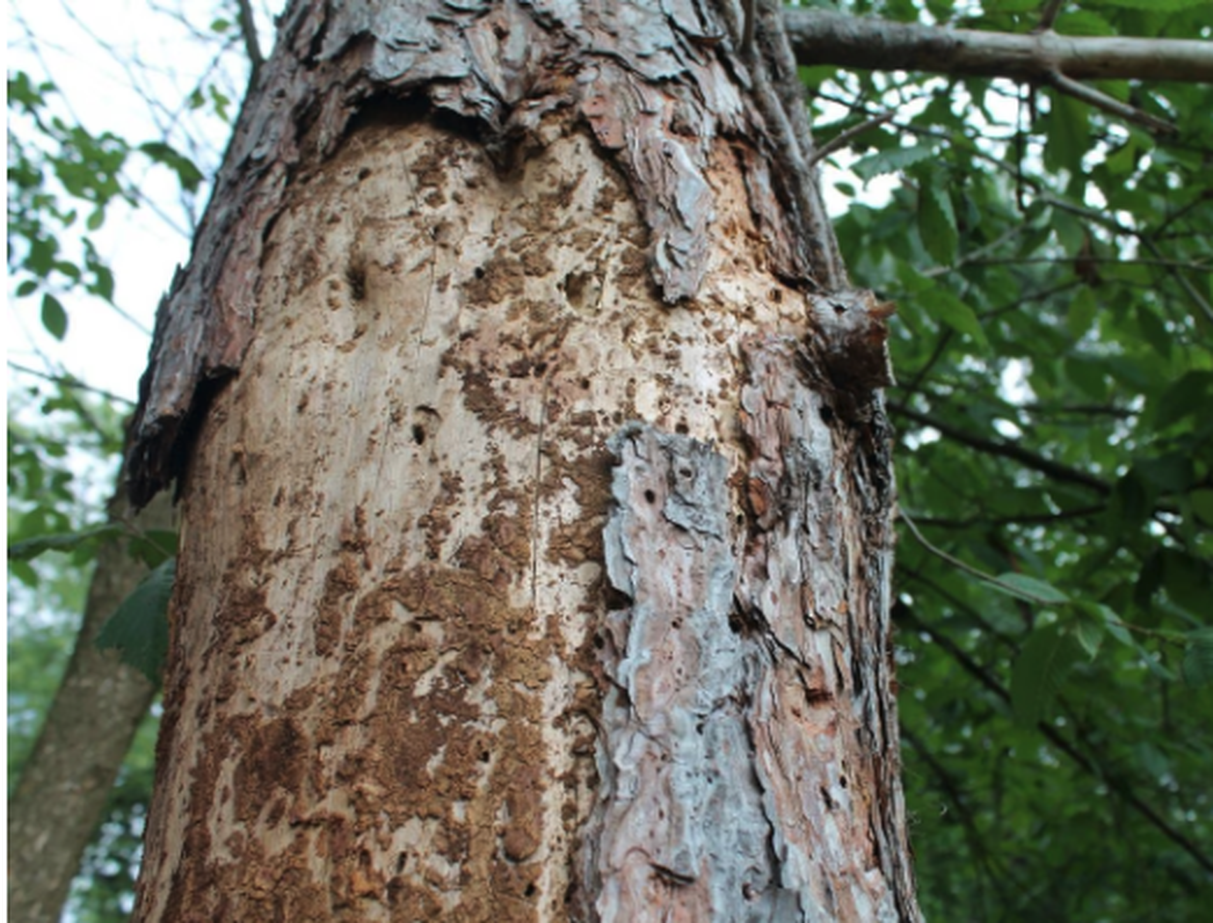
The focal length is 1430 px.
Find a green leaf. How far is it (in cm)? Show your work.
Pixel: (142, 622)
Opposite edges: (131, 664), (168, 560)
Size in the image = √((168 - 131)² + (664 - 560)²) = 110 px
Real size ≈ 6.0 cm
Distance from the camera = focal length · real size / size in the image = 1430 · 6.0 / 110 = 78.0 cm
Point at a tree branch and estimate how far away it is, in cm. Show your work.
Pixel: (1109, 103)
Opposite edges: (1049, 77), (1174, 133)
Size in the image = √((1174 - 1049)² + (133 - 77)²) = 137 px
Real size ≈ 8.5 cm
Distance from the camera = focal length · real size / size in the image = 1430 · 8.5 / 137 = 88.7 cm
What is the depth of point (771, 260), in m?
0.68
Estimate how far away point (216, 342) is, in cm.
66.6
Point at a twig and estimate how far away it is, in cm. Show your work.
Pixel: (1005, 451)
Opposite edges: (889, 407), (1109, 490)
Size in the image = √((1109 - 889)² + (490 - 407)²) = 235 px
Real size ≈ 20.7 cm
Distance from the camera = focal length · real size / size in the image = 1430 · 20.7 / 235 = 126.0 cm
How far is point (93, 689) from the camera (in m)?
1.42
